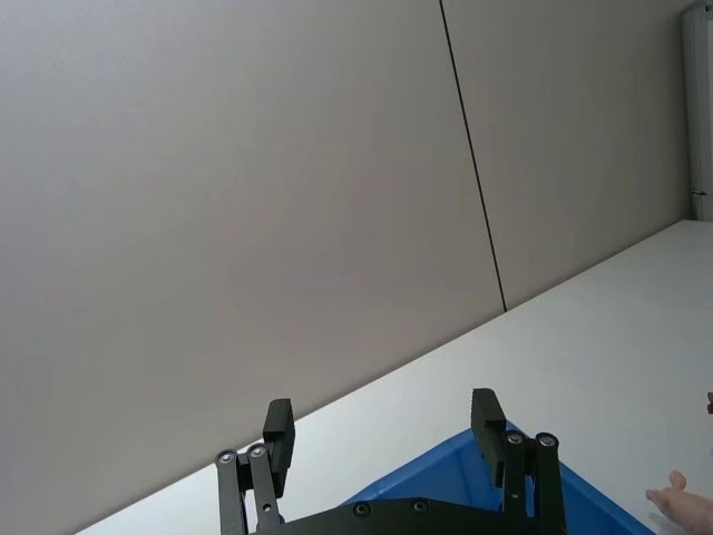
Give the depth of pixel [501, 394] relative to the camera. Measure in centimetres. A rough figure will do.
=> Somewhere near 51 cm.
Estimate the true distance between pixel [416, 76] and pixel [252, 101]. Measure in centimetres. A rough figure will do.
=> roughly 21 cm
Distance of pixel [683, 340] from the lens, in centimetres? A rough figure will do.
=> That's 51 cm.
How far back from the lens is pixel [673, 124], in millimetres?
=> 743 mm from the camera.
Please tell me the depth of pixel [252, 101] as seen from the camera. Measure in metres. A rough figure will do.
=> Somewhere near 0.49 m.
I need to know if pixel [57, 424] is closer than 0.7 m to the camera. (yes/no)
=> yes
